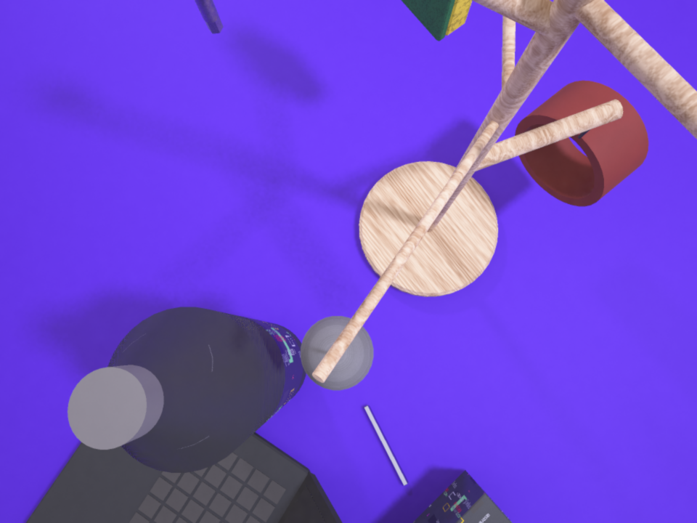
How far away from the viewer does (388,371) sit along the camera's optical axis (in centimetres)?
47.8

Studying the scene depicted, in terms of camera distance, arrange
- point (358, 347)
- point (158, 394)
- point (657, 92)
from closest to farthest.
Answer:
point (657, 92) → point (158, 394) → point (358, 347)

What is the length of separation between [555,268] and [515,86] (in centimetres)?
32.9

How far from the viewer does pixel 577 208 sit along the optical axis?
0.51 metres

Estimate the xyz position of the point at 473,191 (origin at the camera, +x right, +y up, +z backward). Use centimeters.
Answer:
(13.4, 7.5, -49.5)

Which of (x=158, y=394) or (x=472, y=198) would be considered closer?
(x=158, y=394)

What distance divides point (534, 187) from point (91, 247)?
1.613 feet

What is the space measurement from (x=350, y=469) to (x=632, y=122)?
1.300ft

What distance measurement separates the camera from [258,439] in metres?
0.46

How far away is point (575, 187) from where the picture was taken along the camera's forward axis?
0.42 metres

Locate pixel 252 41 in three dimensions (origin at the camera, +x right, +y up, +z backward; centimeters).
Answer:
(-11.3, 25.9, -54.5)

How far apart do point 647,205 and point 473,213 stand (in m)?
0.19

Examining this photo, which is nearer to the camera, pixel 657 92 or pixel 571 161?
pixel 657 92

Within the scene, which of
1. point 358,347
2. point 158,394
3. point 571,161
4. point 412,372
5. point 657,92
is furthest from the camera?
point 412,372

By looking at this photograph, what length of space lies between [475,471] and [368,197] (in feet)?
0.98

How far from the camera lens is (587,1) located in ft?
0.52

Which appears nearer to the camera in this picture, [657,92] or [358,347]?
[657,92]

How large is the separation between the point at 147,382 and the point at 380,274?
32.4 centimetres

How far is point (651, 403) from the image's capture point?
0.47 metres

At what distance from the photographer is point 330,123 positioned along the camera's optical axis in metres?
0.53

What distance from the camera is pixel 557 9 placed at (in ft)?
0.54

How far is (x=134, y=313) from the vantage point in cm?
49.2

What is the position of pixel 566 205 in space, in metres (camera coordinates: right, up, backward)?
(0.239, 0.062, -0.506)
